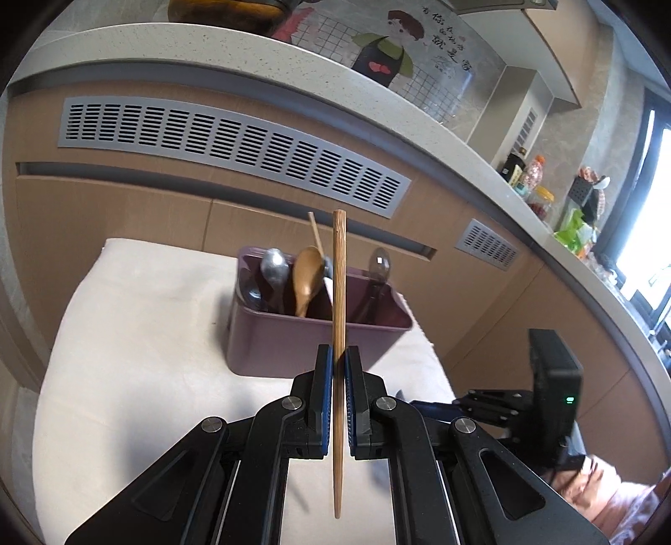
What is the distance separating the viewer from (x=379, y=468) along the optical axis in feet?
0.74

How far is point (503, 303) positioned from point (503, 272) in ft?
0.41

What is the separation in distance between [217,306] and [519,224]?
66.8 cm

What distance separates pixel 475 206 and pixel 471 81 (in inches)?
32.18

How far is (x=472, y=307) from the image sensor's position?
72.9 cm

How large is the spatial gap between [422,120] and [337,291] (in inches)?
13.01

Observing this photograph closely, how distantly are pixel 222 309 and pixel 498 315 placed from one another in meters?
0.82

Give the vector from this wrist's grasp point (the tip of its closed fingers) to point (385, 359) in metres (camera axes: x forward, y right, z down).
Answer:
(0.234, 0.073, 0.077)

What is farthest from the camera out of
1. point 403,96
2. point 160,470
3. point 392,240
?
point 403,96

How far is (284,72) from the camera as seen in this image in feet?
0.74

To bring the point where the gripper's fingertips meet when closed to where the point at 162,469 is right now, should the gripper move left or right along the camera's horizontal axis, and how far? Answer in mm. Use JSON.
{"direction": "left", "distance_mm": 44}

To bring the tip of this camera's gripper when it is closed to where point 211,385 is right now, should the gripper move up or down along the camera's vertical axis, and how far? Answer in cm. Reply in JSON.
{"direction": "down", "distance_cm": 6.9}

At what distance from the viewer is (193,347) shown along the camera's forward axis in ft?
0.81

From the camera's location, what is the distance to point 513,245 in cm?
59.8

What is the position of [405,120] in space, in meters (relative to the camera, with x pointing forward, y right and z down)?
(0.304, 0.098, -0.232)

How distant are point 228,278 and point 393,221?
29.3 cm

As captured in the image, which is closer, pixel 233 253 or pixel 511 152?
pixel 233 253

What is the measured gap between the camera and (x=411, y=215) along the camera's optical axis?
446mm

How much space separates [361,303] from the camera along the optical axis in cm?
32.8

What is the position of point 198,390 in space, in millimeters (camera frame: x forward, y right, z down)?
(215, -137, 106)

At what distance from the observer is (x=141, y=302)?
0.25 meters

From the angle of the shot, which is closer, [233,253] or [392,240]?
[233,253]

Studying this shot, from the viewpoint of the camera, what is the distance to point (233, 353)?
0.23m

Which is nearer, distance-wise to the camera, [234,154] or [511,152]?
[234,154]

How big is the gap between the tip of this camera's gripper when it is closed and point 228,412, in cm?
16.1

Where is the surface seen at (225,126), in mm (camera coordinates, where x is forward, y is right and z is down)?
(268, -145, -205)

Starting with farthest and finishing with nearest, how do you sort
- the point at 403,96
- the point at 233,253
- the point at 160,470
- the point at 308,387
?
the point at 403,96, the point at 233,253, the point at 308,387, the point at 160,470
